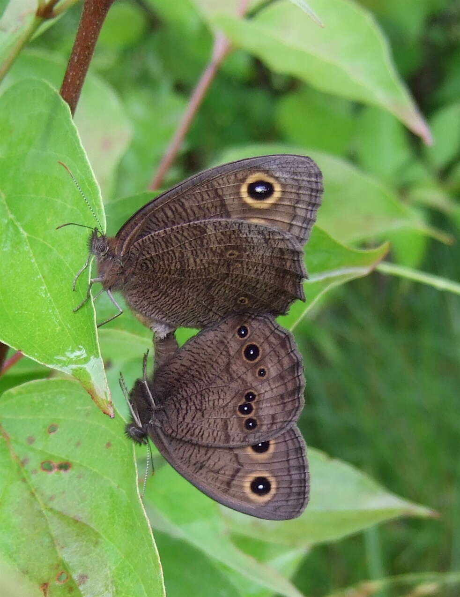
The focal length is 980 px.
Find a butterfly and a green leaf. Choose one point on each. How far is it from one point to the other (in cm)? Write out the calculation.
Butterfly: at (213, 244), depth ≈ 14.2 cm
Green leaf: at (349, 199), depth ≈ 17.9 cm
Offset across the image ≈ 2.6 cm
Depth offset = 17.9 - 14.2 = 3.7 cm
Total distance = sqrt(offset across the image^2 + depth offset^2) = sqrt(2.6^2 + 3.7^2) = 4.5 cm
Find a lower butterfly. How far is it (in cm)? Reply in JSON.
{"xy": [231, 415], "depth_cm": 13.5}
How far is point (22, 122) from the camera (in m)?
0.119
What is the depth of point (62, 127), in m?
0.112
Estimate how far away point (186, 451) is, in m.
0.135
